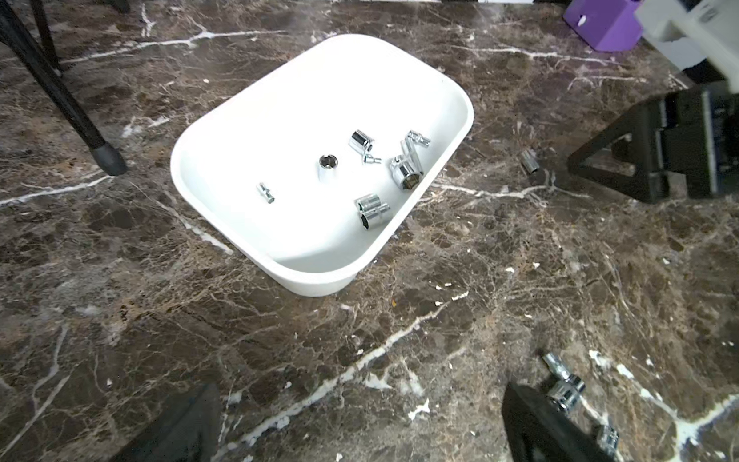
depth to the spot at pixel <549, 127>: 390 mm
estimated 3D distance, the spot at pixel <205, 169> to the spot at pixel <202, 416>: 193 mm
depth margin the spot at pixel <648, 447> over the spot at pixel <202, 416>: 141 mm
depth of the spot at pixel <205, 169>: 232 mm
